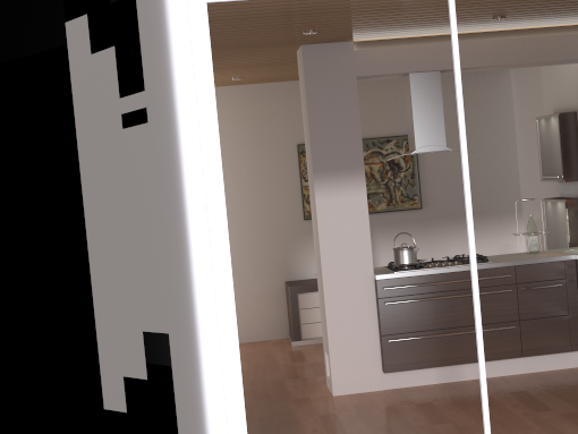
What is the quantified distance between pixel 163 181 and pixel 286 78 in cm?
626

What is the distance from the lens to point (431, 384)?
7.81 m

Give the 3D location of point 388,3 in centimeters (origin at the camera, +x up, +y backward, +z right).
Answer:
(128, -600, 60)

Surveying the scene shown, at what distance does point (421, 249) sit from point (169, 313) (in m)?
6.84

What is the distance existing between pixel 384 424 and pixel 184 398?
9.37 feet

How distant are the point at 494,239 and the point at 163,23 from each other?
287 inches

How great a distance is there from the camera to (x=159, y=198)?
13.6 ft

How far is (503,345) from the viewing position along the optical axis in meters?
7.76

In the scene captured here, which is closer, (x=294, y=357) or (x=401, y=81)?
(x=294, y=357)

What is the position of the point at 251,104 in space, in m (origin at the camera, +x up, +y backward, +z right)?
(1.17, -10.54, -0.40)

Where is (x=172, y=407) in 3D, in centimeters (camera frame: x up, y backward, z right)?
(-79, -419, -48)

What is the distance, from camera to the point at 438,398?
289 inches

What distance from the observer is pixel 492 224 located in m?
10.8

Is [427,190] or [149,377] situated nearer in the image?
[149,377]

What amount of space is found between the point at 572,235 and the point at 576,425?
268 cm

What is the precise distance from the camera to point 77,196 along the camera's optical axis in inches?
162

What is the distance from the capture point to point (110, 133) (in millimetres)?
4130

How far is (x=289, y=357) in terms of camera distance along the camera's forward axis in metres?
9.54

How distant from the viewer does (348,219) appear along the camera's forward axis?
303 inches

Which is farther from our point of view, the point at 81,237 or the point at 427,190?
the point at 427,190

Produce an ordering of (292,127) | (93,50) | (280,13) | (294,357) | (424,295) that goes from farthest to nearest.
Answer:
(292,127) > (294,357) > (424,295) > (280,13) > (93,50)

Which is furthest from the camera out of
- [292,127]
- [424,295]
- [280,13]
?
[292,127]

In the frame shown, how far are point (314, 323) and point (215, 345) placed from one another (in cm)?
599
